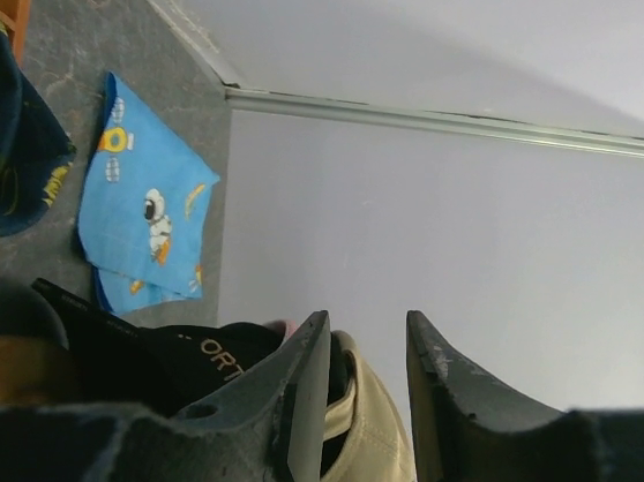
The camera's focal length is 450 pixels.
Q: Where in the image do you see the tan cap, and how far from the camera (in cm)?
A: (369, 450), 23 centimeters
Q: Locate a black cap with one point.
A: (173, 353)
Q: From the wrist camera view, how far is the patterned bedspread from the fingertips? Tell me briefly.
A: I can't spot any patterned bedspread.
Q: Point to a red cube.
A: This image doesn't seem to have a red cube in it.
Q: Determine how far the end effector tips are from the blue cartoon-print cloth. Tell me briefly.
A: Something like 37 centimeters.
